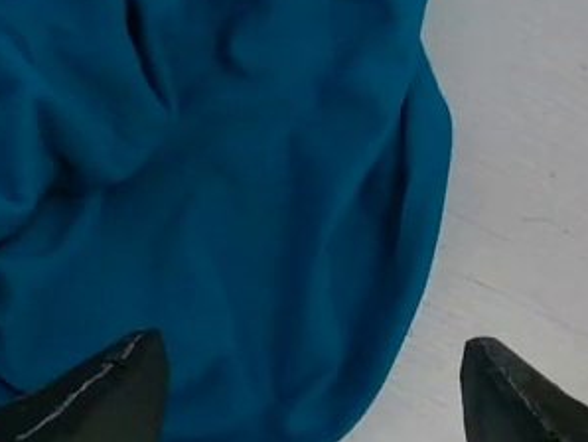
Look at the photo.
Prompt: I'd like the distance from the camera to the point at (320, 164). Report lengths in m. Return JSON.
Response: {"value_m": 0.218}

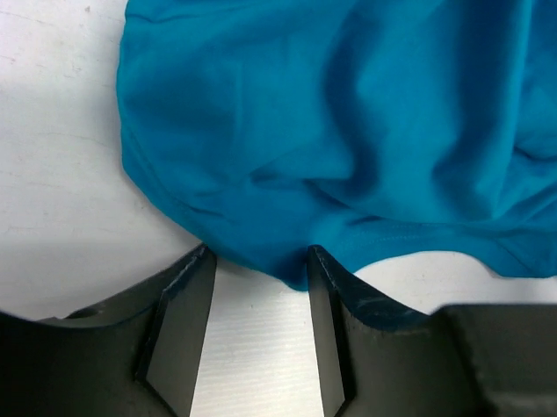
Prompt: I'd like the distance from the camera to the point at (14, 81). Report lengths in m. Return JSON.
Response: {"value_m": 0.112}

